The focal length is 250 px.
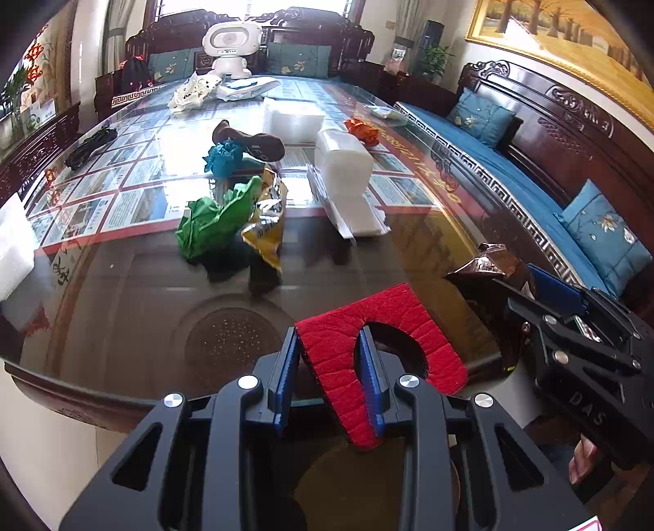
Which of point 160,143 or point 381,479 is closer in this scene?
point 381,479

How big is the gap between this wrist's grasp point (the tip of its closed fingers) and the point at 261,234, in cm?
8.5

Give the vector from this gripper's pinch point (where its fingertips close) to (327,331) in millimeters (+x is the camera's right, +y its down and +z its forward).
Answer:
(0, -8, -19)

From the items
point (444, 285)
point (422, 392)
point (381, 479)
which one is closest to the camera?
point (422, 392)

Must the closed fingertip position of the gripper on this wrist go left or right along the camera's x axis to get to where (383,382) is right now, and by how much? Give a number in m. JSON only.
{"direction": "right", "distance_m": 0.019}

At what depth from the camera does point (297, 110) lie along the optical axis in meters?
0.321

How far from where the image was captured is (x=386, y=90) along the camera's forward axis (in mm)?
1402

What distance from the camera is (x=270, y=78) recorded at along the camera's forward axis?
1.820 ft

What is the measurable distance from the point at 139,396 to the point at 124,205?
204 millimetres

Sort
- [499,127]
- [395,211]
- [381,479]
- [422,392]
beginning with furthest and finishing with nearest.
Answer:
[499,127]
[395,211]
[381,479]
[422,392]

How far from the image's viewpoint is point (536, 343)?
0.083m

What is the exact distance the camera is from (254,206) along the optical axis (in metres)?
0.183

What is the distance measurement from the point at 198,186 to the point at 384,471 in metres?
0.301

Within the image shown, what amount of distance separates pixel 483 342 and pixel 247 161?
32.6 cm

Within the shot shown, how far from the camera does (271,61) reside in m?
1.433

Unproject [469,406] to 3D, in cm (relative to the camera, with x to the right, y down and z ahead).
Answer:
(4.6, 4.4, 6.4)

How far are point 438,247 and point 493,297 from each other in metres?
0.137

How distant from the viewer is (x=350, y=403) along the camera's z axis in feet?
0.303

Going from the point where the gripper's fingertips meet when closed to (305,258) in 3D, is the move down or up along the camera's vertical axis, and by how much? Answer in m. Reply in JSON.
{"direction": "up", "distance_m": 0.046}

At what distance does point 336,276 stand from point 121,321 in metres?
0.168

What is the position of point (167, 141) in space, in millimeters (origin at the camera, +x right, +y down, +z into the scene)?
(-260, -212, 305)

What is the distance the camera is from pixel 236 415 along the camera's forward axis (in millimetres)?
60

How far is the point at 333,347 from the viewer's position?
0.107 m

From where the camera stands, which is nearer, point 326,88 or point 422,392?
point 422,392

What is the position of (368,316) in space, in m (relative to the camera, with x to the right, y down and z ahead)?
(0.019, 0.021, 0.119)

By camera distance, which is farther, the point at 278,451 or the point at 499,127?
the point at 499,127

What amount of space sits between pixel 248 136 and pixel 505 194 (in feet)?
2.920
